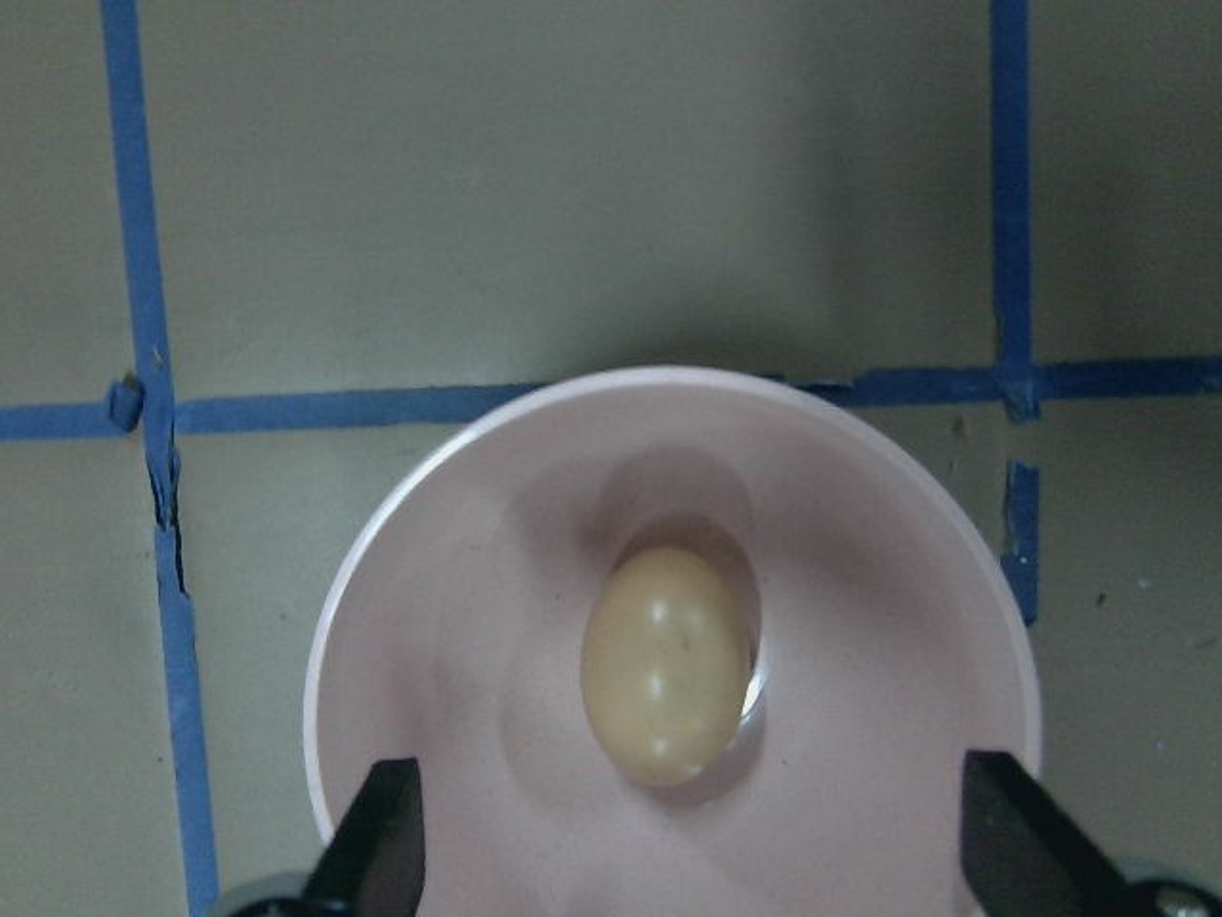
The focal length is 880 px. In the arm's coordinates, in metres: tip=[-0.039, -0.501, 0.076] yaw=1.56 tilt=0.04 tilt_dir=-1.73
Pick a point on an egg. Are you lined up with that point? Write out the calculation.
Egg: at (669, 640)
Going straight down, the gripper lands at: (678, 698)
Error right in the image ~ -0.002 m
Error up in the image ~ 0.011 m
Image right, in the arm's axes = (cos(yaw), sin(yaw)) = (cos(1.56), sin(1.56)) = (0.011, 1.000)
Image up, in the arm's axes = (-sin(yaw), cos(yaw)) = (-1.000, 0.011)
Move = error right * image right + error up * image up = -0.002 * (0.011, 1.000) + 0.011 * (-1.000, 0.011) = (-0.011, -0.002) m
New position = tip + move = (-0.039, -0.501) + (-0.011, -0.002) = (-0.050, -0.503) m
Distance to move = sqrt((-0.011)**2 + (-0.002)**2) = 0.011 m
Lined up (within 0.02 m)? 0.011 < 0.02, so yes
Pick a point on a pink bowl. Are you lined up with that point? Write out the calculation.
Pink bowl: at (892, 660)
Going straight down, the gripper lands at: (678, 698)
Error right in the image ~ 0.051 m
Error up in the image ~ 0.005 m
Image right, in the arm's axes = (cos(yaw), sin(yaw)) = (cos(1.56), sin(1.56)) = (0.011, 1.000)
Image up, in the arm's axes = (-sin(yaw), cos(yaw)) = (-1.000, 0.011)
Move = error right * image right + error up * image up = 0.051 * (0.011, 1.000) + 0.005 * (-1.000, 0.011) = (-0.004, 0.051) m
New position = tip + move = (-0.039, -0.501) + (-0.004, 0.051) = (-0.043, -0.450) m
Distance to move = sqrt((-0.004)**2 + 0.051**2) = 0.051 m
Lined up (within 0.02 m)? 0.051 >= 0.02, so no
